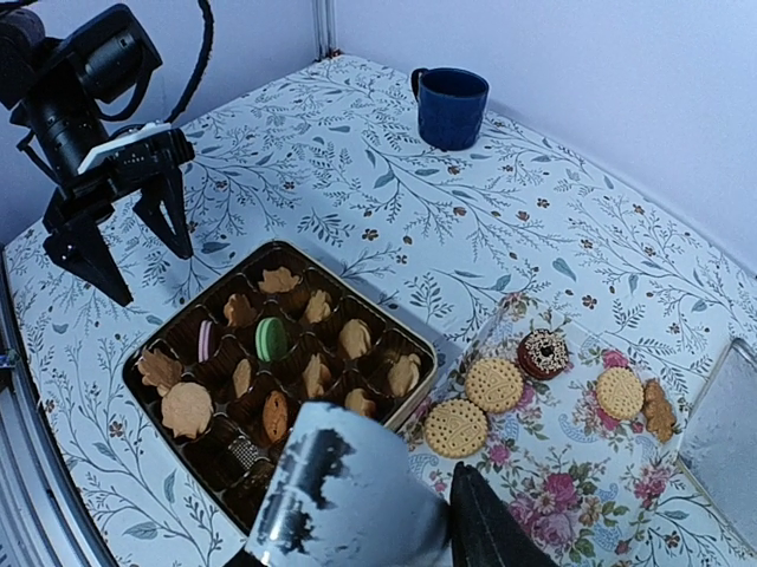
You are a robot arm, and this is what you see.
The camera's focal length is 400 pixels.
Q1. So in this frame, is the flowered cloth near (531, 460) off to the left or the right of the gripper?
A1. Right.

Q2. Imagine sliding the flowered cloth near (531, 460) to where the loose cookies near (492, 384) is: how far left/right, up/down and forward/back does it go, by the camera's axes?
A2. Left: 2.8 centimetres / up: 5.6 centimetres / forward: 2.8 centimetres.

